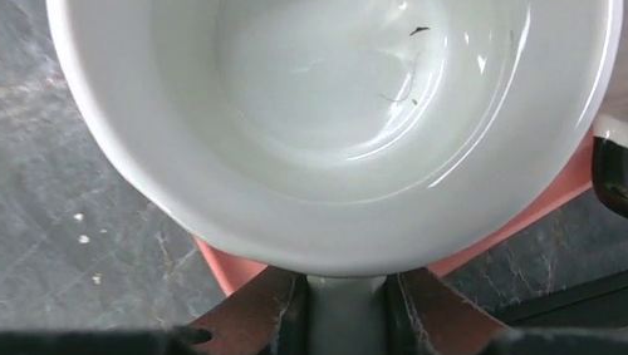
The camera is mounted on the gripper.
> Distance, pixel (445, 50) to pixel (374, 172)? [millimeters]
33 millimetres
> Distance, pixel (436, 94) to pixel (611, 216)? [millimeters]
133 millimetres
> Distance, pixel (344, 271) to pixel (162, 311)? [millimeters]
115 millimetres
